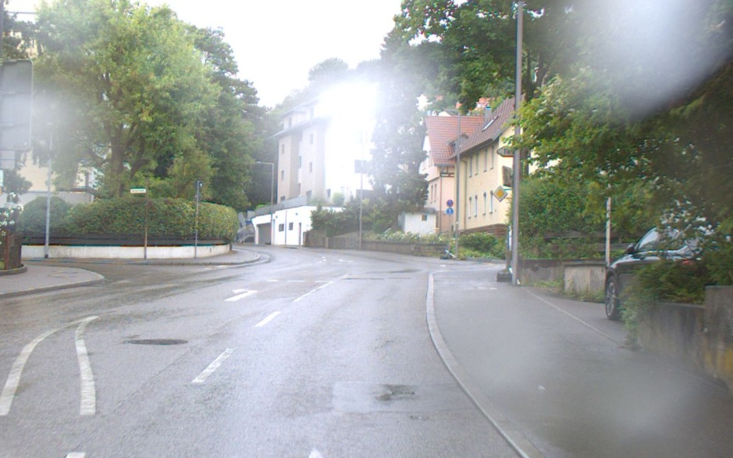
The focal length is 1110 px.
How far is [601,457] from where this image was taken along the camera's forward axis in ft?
23.7

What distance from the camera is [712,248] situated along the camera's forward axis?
13.0 metres

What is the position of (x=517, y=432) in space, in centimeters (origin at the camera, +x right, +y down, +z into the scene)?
(109, 141, 814)

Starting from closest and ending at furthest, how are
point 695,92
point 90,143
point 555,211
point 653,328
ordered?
1. point 695,92
2. point 653,328
3. point 555,211
4. point 90,143

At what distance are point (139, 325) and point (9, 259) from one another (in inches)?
651

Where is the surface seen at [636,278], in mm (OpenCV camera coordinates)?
(3261, 574, 13644)

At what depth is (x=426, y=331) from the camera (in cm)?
1594

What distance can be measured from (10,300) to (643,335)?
12684 millimetres

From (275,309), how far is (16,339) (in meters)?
6.38

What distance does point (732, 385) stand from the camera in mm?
10673

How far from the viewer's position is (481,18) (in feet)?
118

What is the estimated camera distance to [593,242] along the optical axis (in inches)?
1209

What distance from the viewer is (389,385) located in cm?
1074

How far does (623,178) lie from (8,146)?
1814cm

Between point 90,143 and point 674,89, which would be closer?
point 674,89

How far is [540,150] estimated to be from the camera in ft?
41.4

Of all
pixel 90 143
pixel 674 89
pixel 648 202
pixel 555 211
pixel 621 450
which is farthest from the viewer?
pixel 90 143

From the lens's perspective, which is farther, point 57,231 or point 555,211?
point 57,231

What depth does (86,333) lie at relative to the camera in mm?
15315

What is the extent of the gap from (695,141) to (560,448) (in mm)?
5853

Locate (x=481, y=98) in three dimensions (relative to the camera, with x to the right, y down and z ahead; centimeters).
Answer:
(417, -456, 4068)

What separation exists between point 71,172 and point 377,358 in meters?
36.4

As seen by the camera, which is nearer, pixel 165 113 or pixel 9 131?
pixel 9 131
